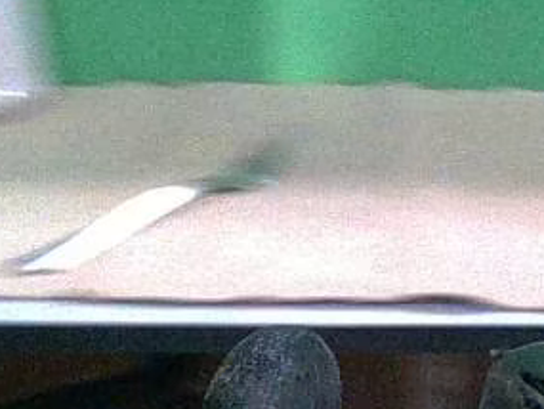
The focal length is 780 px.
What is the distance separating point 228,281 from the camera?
0.344 m

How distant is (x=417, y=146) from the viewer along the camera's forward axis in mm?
507

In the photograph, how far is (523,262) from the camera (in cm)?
37.0

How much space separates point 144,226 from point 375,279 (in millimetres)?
118

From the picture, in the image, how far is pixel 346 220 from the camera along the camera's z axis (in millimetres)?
401

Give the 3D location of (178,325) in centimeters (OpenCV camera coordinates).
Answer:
(-3.8, 5.0, 32.3)

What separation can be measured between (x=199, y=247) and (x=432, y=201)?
0.449 ft

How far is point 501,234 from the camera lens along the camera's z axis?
39.6 centimetres

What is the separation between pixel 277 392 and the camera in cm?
7.5

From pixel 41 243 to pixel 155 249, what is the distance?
0.172ft

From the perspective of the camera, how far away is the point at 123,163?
0.458 metres

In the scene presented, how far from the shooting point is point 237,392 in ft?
0.251

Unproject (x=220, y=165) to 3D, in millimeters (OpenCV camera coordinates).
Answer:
(-29, -21, 461)

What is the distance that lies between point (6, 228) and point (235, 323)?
132mm

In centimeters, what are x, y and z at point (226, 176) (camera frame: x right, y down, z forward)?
(-2.5, -1.4, 44.6)

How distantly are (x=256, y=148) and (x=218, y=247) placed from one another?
13.0cm

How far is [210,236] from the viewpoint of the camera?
38.1 cm
